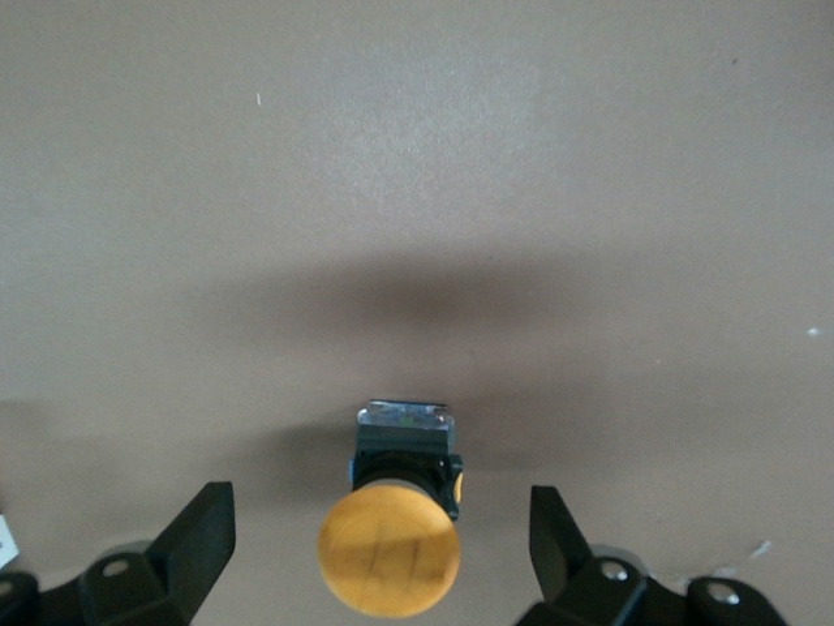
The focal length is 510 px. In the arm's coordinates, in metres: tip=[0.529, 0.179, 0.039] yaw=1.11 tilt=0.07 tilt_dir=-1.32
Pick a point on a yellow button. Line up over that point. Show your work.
Yellow button: pixel (391, 548)
Going straight down, the gripper lands at: (387, 498)
Offset right in the image ~ 0.004 m
Offset up in the image ~ 0.002 m
Image right, in the arm's axes = (cos(yaw), sin(yaw)) = (cos(1.11), sin(1.11)) = (0.445, 0.896)
Image up, in the arm's axes = (-sin(yaw), cos(yaw)) = (-0.896, 0.445)
Move = offset right * image right + offset up * image up = 0.004 * (0.445, 0.896) + 0.002 * (-0.896, 0.445) = (0.000, 0.004) m
Target = tip + move = (0.529, 0.179) + (0.000, 0.004) = (0.529, 0.183) m
Length of the move = sqrt(0.000**2 + 0.004**2) = 0.004 m
Lined up already (within 0.02 m)? 0.004 < 0.02, so yes
